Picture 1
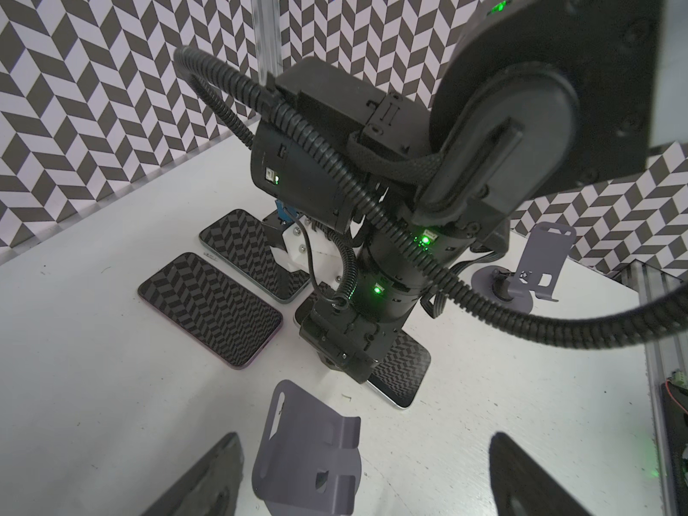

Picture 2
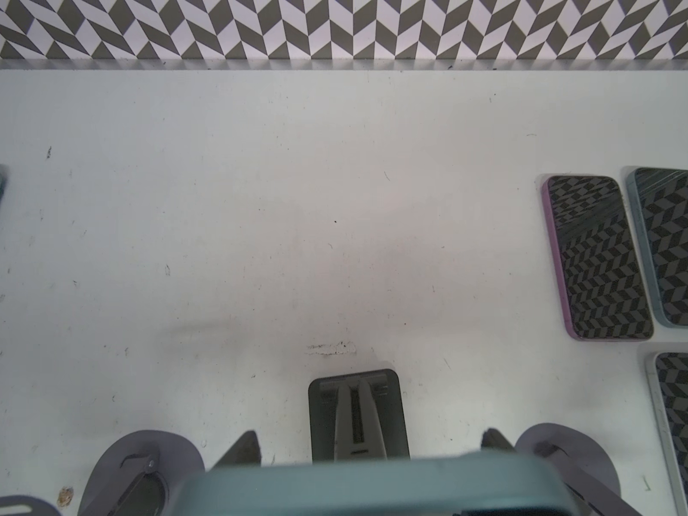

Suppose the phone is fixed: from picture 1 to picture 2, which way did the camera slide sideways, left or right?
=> left
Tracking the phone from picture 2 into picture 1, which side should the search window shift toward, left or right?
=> left
